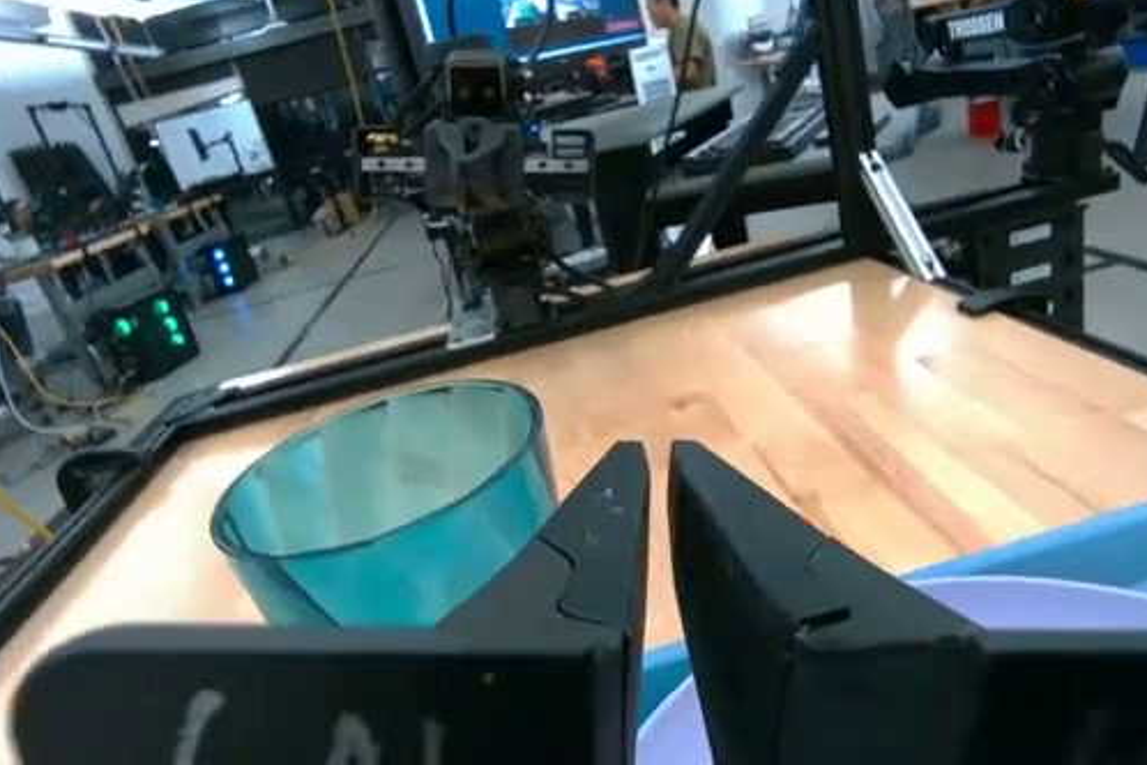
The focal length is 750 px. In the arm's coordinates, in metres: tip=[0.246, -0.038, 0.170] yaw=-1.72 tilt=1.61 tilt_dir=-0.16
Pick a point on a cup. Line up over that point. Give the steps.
Cup: at (395, 501)
Where the gripper would land: below the picture
Error right in the picture ≈ -0.085 m
Error up in the picture ≈ 0.111 m
Picture right, in the arm's axes = (cos(yaw), sin(yaw)) = (cos(-1.72), sin(-1.72)) = (-0.149, -0.989)
Picture up, in the arm's axes = (-sin(yaw), cos(yaw)) = (0.989, -0.149)
Move = error right * picture right + error up * picture up = -0.085 * (-0.149, -0.989) + 0.111 * (0.989, -0.149) = (0.122, 0.068) m
Goal = tip + move = (0.246, -0.038) + (0.122, 0.068) = (0.368, 0.030) m
Length of the move = sqrt(0.122^2 + 0.068^2) = 0.140 m
Lined up before moving (within 0.02 m)? 0.140 >= 0.02, so no
